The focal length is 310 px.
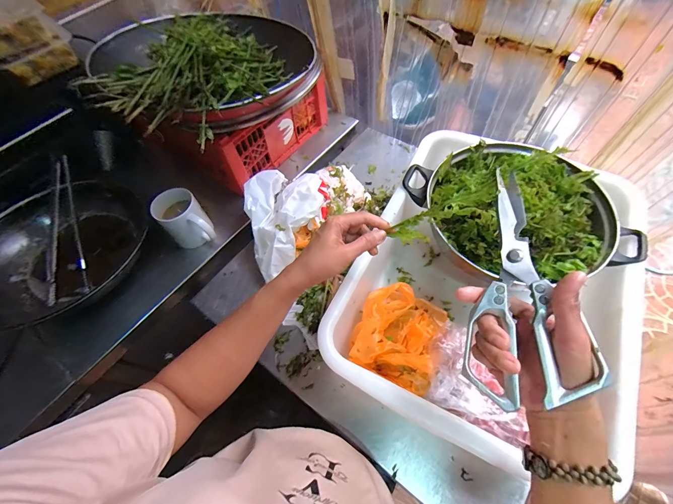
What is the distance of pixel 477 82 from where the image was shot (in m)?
0.540

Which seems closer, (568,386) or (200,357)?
(568,386)

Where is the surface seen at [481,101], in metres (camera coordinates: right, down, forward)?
(0.264, -0.275, 0.566)

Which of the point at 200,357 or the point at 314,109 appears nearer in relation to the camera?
the point at 200,357

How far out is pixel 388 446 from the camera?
17.70 inches

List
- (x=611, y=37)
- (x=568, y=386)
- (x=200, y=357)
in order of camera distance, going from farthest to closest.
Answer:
(x=611, y=37) > (x=200, y=357) > (x=568, y=386)

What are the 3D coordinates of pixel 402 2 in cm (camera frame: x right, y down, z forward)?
(10.9, -41.0, 51.0)

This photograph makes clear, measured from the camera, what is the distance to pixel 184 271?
596 mm

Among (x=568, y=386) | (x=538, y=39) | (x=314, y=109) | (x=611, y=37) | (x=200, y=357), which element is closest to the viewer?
(x=568, y=386)

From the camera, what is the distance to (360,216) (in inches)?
14.64

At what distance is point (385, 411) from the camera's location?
0.470 metres

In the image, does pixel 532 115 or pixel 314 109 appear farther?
pixel 314 109

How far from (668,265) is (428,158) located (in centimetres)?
153.8

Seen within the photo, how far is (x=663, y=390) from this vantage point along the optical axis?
490 mm

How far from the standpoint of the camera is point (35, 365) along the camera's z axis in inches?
21.04

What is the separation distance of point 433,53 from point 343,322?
1.620 feet

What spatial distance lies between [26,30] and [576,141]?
0.953 metres

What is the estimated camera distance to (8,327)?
0.525 metres

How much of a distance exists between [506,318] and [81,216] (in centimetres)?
79.0

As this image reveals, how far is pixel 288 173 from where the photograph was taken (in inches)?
28.13

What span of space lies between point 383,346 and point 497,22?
49.4 centimetres

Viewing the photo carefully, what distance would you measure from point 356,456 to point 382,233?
0.282 meters

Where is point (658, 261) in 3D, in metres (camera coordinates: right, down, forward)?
(1.444, 0.044, 1.390)
